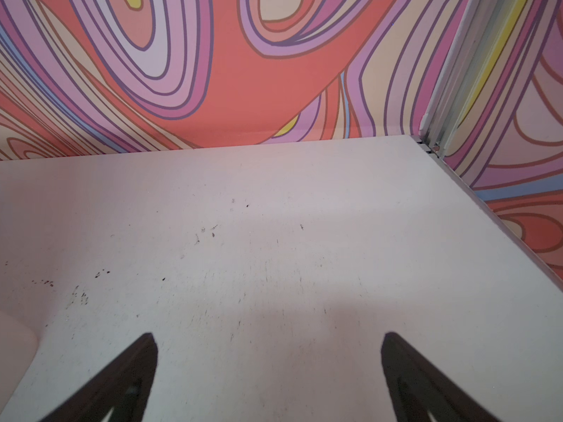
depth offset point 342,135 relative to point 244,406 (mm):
283
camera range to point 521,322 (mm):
190
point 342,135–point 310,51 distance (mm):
141
